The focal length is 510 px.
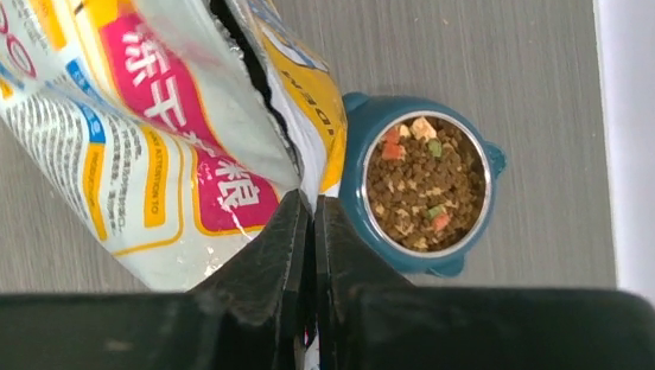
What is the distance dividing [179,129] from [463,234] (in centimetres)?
32.4

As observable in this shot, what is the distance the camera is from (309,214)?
128mm

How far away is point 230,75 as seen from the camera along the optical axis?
0.14 m

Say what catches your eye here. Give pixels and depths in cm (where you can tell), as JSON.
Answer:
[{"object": "bowl", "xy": [351, 172]}, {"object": "bag", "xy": [88, 75], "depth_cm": 16.5}]

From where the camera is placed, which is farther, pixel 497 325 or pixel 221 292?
pixel 221 292

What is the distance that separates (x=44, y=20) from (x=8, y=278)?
0.806 ft

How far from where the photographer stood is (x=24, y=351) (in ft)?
0.11

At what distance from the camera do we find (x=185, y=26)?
0.14 metres

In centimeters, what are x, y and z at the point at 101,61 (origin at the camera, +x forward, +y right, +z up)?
(16.0, -7.2, 4.0)

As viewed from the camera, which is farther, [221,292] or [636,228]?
[636,228]

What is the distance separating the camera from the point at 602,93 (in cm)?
61.9

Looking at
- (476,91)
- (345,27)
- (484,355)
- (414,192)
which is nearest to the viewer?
(484,355)

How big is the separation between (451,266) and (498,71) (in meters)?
0.23

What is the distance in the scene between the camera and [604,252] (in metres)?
0.63

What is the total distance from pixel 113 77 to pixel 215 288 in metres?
0.10

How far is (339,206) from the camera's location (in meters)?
0.13

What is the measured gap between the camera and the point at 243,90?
0.14m

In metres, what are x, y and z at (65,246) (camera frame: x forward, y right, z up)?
(0.360, -0.184, -0.043)
